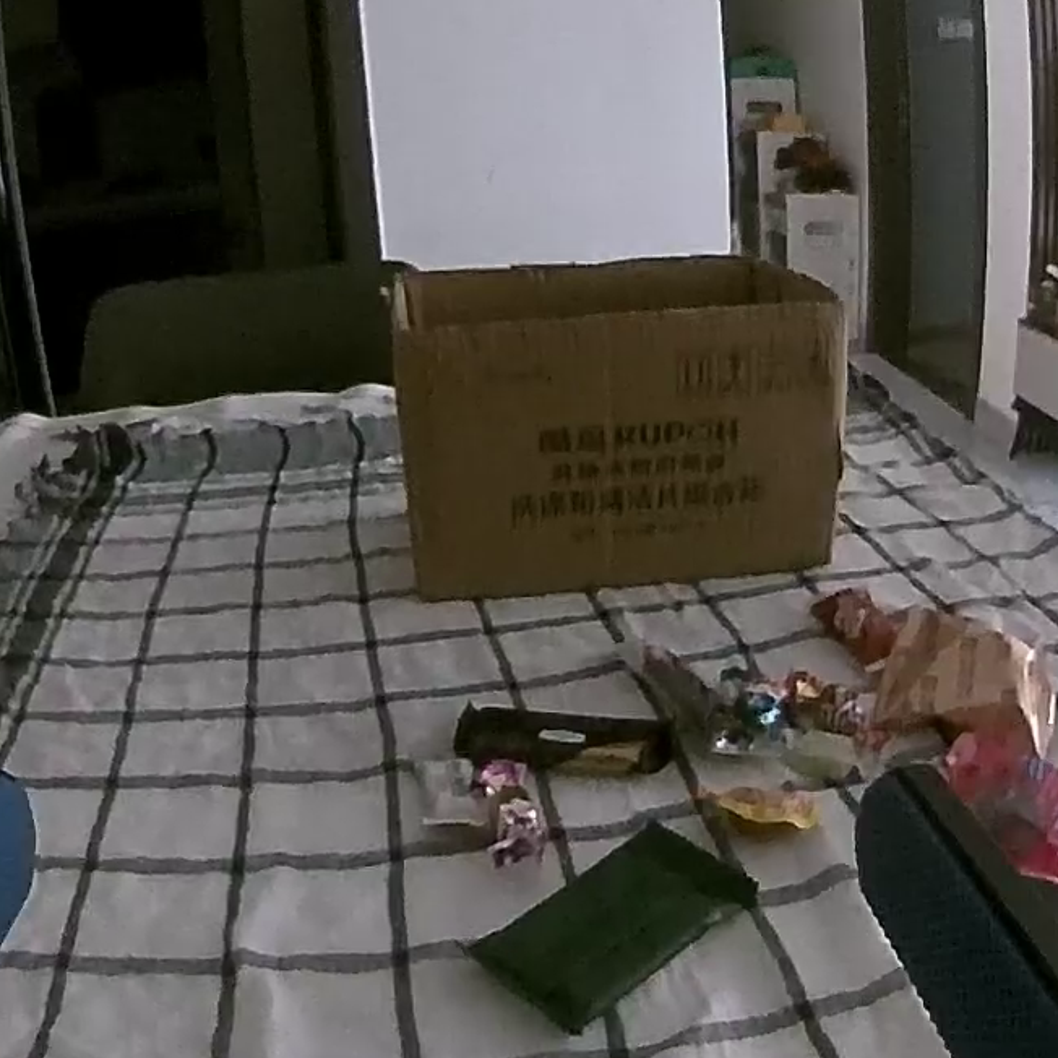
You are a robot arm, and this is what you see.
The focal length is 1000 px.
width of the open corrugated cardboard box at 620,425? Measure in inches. about 9.0 in
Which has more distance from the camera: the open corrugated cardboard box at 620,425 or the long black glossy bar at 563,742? the open corrugated cardboard box
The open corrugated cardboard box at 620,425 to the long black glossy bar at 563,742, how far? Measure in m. about 0.171 m
